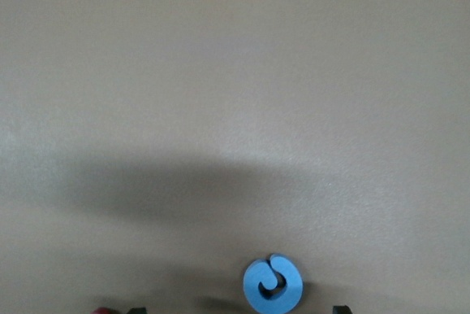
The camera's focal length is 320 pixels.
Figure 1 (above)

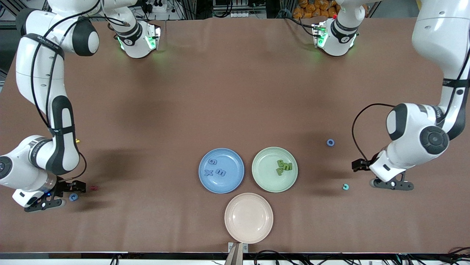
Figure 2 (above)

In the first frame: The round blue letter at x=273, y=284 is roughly 31 mm across.
